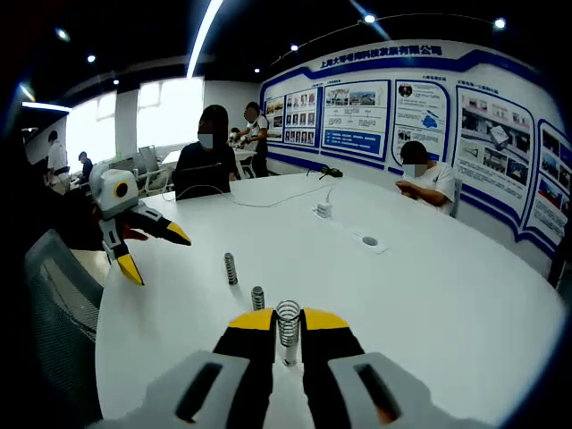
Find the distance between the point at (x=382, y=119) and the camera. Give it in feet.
5.9 feet.
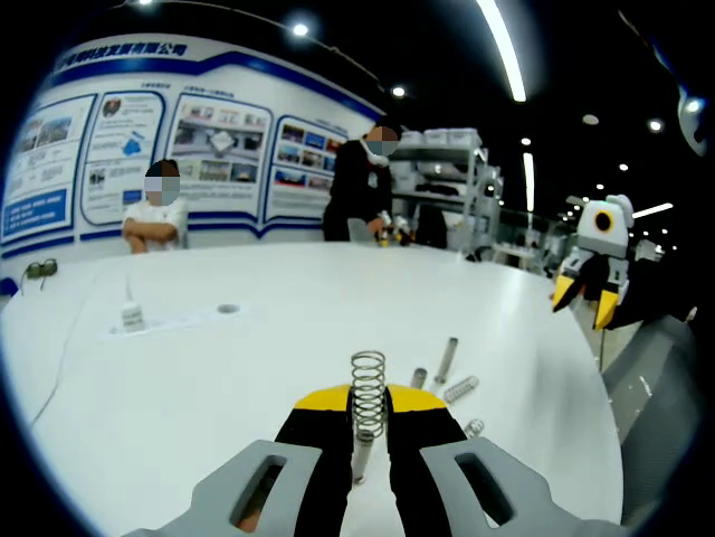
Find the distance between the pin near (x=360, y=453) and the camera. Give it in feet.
0.4 feet.
